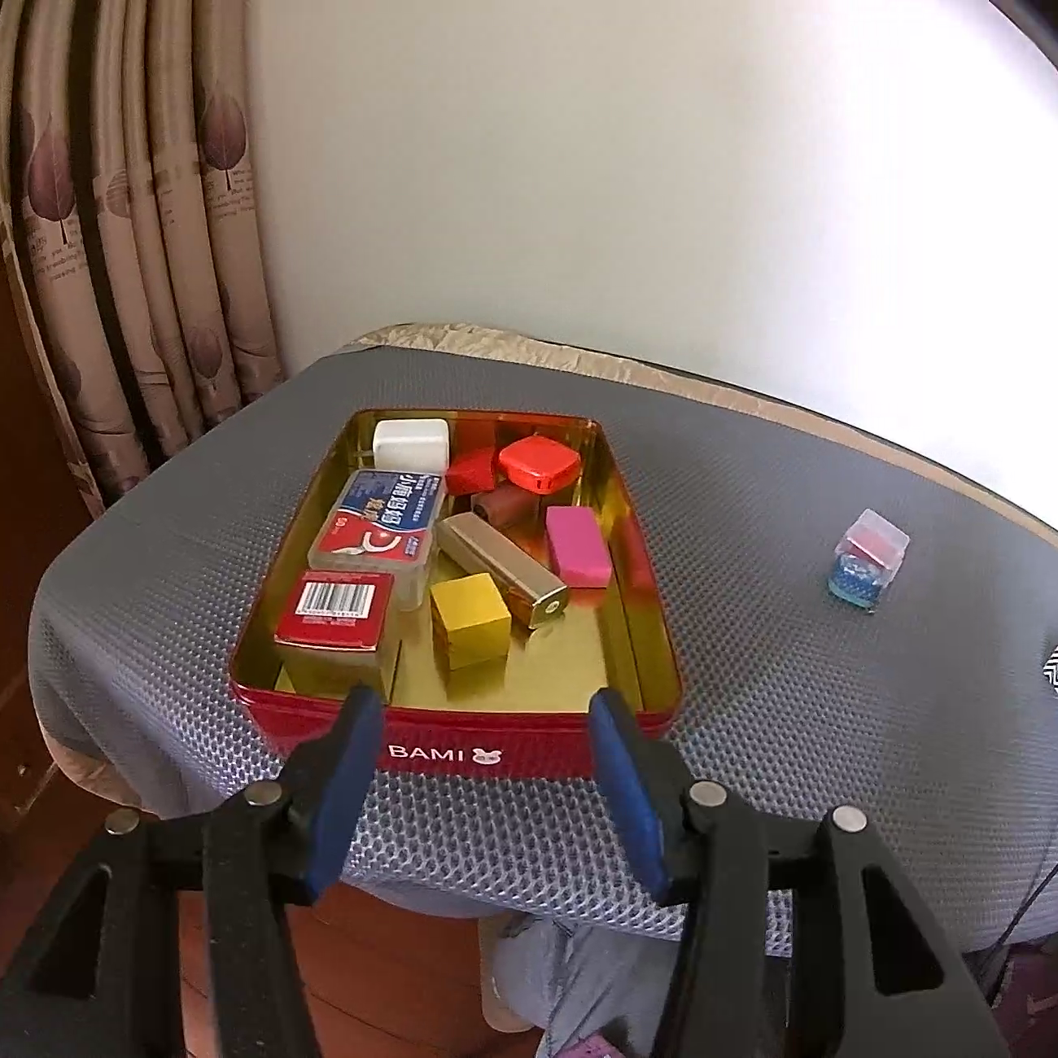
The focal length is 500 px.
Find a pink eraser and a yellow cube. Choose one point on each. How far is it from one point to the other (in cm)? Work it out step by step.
Pink eraser: at (577, 544), depth ≈ 29.4 cm
Yellow cube: at (469, 619), depth ≈ 22.8 cm
Gap in the image plane ≈ 7.2 cm
Depth gap = 29.4 - 22.8 = 6.6 cm
Distance = sqrt(gap in the image plane^2 + depth gap^2) = sqrt(7.2^2 + 6.6^2) = 9.8 cm
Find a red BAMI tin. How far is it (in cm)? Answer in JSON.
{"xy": [461, 754], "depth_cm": 18.6}
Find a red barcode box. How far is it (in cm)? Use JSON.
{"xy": [335, 619], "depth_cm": 20.2}
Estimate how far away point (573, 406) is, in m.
0.468
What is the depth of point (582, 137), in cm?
42.2
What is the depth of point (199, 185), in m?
0.497
